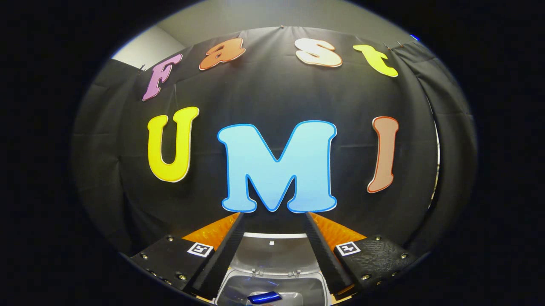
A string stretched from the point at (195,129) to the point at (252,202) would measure 31.0 centimetres.
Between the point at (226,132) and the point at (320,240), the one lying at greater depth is the point at (226,132).
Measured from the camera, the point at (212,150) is 37.6 centimetres away.
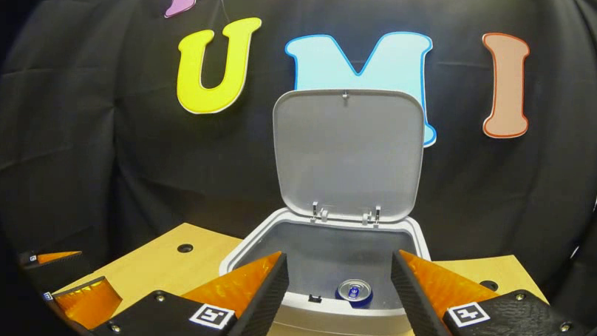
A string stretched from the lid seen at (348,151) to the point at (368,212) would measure 10.5 centimetres.
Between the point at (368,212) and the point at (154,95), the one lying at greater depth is the point at (154,95).
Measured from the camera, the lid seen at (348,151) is 29.0 centimetres away.
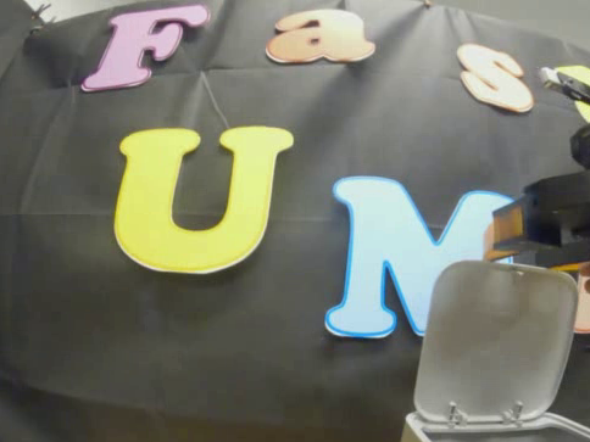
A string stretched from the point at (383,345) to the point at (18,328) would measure 74.3 centimetres.
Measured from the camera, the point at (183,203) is 71.8 centimetres away.
